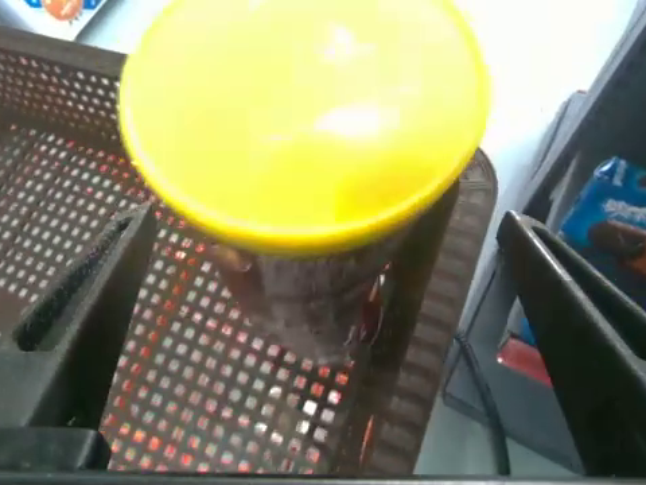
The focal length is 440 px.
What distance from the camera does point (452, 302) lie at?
0.208m

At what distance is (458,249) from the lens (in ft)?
0.713

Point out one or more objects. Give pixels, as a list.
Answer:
- can (306,135)

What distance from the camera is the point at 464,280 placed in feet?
0.695

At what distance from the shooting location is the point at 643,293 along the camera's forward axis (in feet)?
1.727
